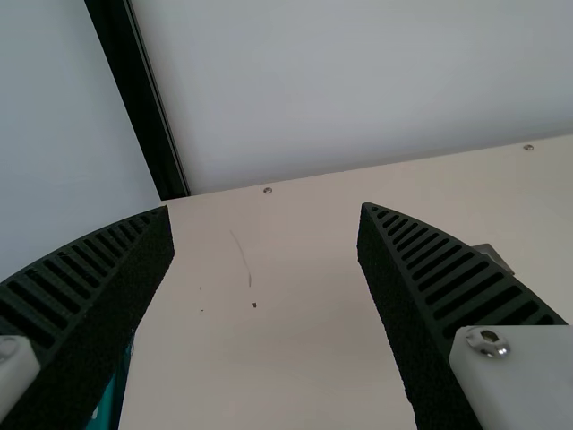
1. what is distance between the spot at (x=37, y=236) and the spot at (x=567, y=303)
[a] 30.3in
[b] 48.4in
[a] 30.3in
2. Give me the range from the camera to the spot at (x=567, y=303).
[a] 59.6in
[b] 29.0in
[c] 14.1in
[d] 6.9in
[c] 14.1in
3. Find the distance between the spot at (x=424, y=265) and the camera.
[a] 16.3in
[b] 3.7in
[c] 7.8in
[b] 3.7in
4. How far is the spot at (x=224, y=368) from where the picture was taken?
[a] 13.2in
[b] 22.1in
[a] 13.2in
5. Give the depth of the spot at (x=374, y=385) relative to the camera.
[a] 12.3in
[b] 8.4in
[a] 12.3in
6. What's the camera depth reading for the spot at (x=550, y=209)?
[a] 9.8in
[b] 18.3in
[b] 18.3in
7. How far off is the spot at (x=37, y=236) from whoever took this picture?
[a] 52.1in
[b] 23.8in
[b] 23.8in
8. What's the depth of the spot at (x=474, y=408) in this frame?
[a] 1.1in
[b] 2.4in
[c] 5.3in
[b] 2.4in
